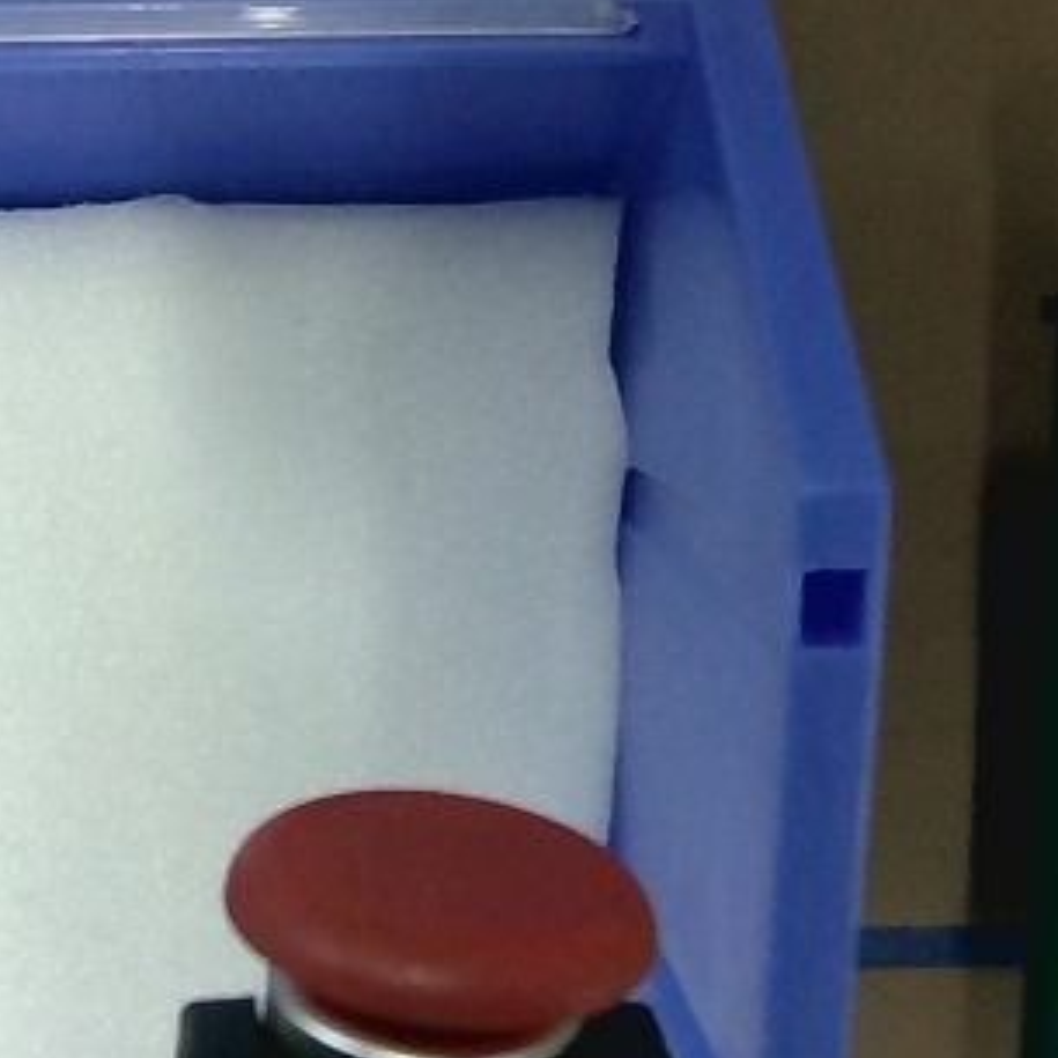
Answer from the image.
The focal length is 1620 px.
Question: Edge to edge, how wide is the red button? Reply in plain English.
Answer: To fit around the red button, the fingers should spread 3.9 cm.

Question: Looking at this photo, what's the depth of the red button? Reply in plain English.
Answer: The camera sees the red button at a depth of 14.3 cm.

